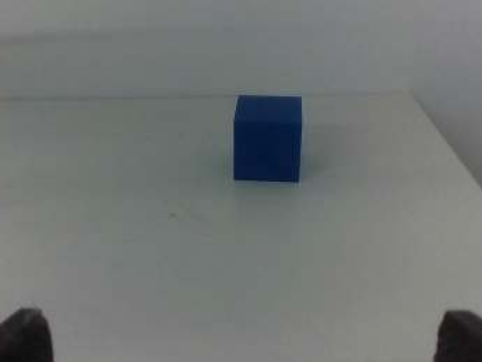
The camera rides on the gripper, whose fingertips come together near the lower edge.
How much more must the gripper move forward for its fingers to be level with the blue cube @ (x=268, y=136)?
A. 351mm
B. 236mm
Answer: A
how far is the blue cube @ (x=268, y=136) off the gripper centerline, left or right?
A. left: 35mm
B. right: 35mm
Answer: B
